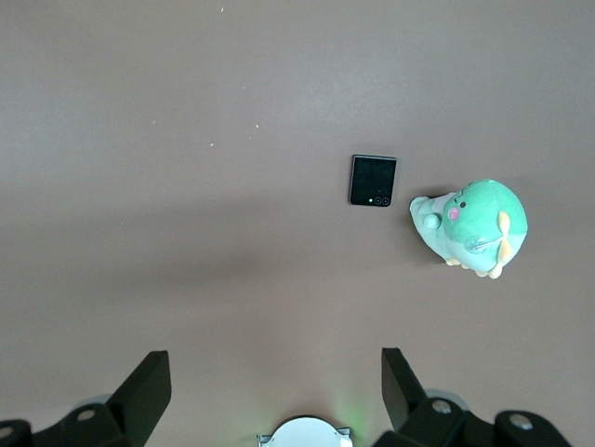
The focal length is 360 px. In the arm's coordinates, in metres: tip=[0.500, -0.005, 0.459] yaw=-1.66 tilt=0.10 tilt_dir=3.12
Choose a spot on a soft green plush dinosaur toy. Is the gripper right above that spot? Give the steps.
Soft green plush dinosaur toy: pixel (474, 225)
Spot straight below the gripper: (288, 203)
Error right in the picture ≈ 0.242 m
Error up in the picture ≈ -0.007 m
Picture right, in the arm's axes = (cos(yaw), sin(yaw)) = (cos(-1.66), sin(-1.66)) = (-0.089, -0.996)
Picture up, in the arm's axes = (-sin(yaw), cos(yaw)) = (0.996, -0.089)
Move = error right * picture right + error up * picture up = 0.242 * (-0.089, -0.996) + (-0.007) * (0.996, -0.089) = (-0.029, -0.240) m
Target = tip + move = (0.500, -0.005) + (-0.029, -0.240) = (0.471, -0.245) m
Distance to move = sqrt((-0.029)^2 + (-0.240)^2) = 0.242 m
Lined up (within 0.02 m)? 0.242 >= 0.02, so no
